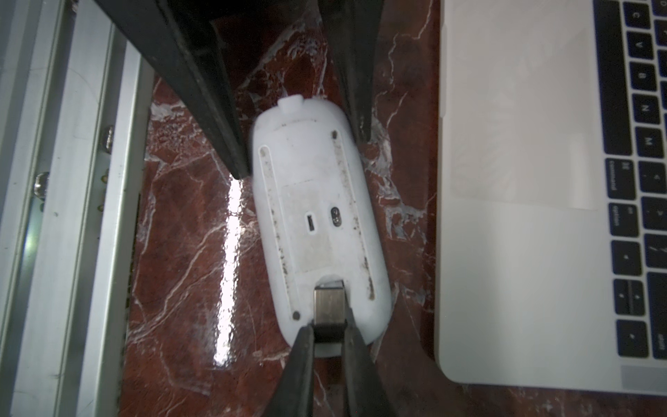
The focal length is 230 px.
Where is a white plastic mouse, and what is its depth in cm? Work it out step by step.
Position in the image: (318, 229)
Edge pixels: (260, 233), (372, 211)
Size in the image = √((372 - 260)² + (233 - 211)²) = 114 px
Physical size ≈ 5.2 cm
Depth = focal length × physical size / size in the image = 230 × 5.2 / 114 = 10.5 cm
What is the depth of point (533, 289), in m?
0.12
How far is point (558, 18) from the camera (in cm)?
14.0
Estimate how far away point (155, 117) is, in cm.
13.2
